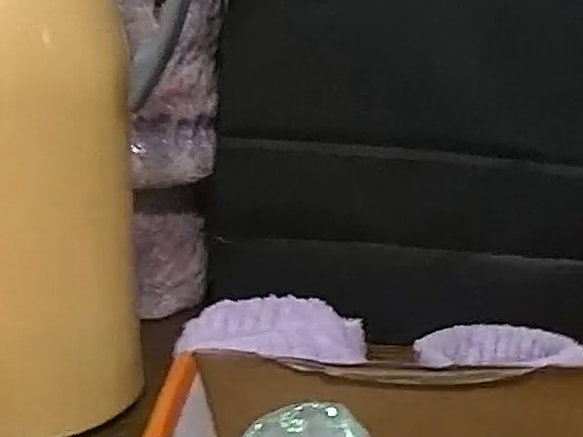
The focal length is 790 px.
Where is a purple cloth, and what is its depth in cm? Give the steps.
Pixel: (277, 326)
Edges: (190, 321), (362, 335)
Apparent span = √((362 − 190)² + (335 − 321)²) = 173 px
Physical span ≈ 8.4 cm
Depth = focal length × physical span ÷ apparent span = 790 × 8.4 ÷ 173 = 38.4 cm
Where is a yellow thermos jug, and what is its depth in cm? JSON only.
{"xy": [8, 82], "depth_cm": 30.0}
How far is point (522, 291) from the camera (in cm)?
49.7
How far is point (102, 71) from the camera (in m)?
0.34
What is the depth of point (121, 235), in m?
0.38
